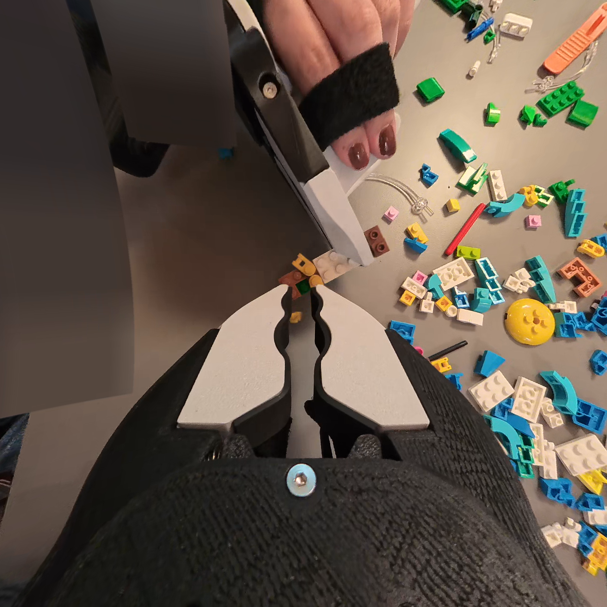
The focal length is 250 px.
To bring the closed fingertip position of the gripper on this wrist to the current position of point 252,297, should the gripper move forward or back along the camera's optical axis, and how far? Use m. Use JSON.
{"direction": "forward", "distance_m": 0.037}

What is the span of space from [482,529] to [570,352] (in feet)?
0.647

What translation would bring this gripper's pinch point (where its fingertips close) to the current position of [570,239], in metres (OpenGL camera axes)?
(0.193, 0.036, -0.041)

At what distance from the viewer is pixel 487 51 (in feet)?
0.690

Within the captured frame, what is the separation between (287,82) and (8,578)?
1.048ft

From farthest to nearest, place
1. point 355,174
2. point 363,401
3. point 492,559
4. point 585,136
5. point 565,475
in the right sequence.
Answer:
1. point 585,136
2. point 565,475
3. point 355,174
4. point 363,401
5. point 492,559

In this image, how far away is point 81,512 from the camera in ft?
0.157

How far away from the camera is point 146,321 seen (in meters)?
0.178

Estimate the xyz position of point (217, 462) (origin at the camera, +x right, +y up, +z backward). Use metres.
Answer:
(-0.017, -0.032, -0.052)

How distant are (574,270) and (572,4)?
23.9 cm

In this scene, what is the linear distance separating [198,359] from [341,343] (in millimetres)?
47

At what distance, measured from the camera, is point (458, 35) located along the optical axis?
213 millimetres

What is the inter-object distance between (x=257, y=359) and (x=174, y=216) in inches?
6.34

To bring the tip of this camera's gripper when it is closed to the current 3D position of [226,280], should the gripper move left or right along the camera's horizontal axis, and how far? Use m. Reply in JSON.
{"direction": "left", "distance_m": 0.055}

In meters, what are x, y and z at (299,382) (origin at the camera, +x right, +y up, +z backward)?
(-0.003, -0.053, -0.171)

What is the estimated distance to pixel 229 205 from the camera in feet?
0.629

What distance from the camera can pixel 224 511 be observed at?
4.5cm

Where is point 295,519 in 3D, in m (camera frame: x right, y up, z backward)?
(-0.001, -0.037, -0.044)

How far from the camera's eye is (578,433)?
0.163m

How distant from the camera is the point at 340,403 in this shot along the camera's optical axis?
0.222 ft

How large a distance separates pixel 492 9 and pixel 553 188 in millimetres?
168

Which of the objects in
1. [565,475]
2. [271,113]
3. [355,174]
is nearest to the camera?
[271,113]

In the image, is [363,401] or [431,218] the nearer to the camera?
[363,401]

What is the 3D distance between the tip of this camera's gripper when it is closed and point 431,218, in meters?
0.117

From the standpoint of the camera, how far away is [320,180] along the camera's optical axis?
11.6 centimetres

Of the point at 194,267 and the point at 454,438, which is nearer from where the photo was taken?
the point at 454,438

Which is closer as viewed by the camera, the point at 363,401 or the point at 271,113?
the point at 363,401
